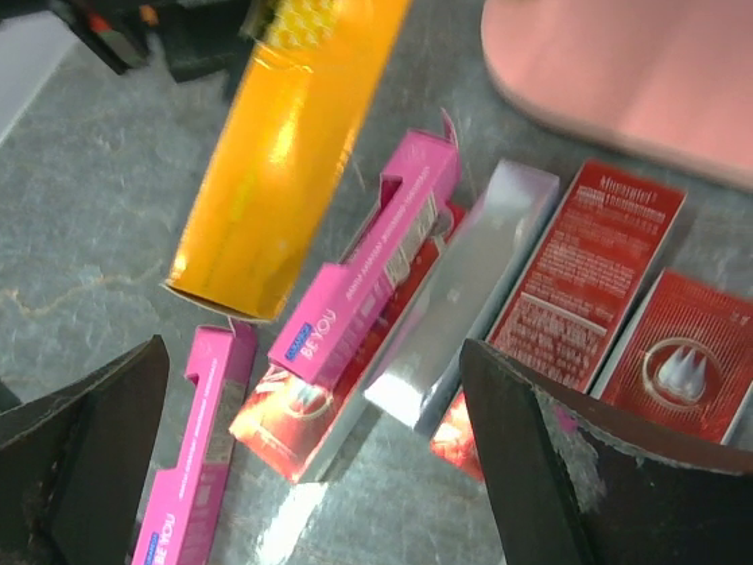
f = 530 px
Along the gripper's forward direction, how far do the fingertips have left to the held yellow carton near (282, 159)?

About 2.2 inches.

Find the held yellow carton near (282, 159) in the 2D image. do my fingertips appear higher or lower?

Lower.

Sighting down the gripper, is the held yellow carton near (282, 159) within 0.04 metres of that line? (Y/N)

Y

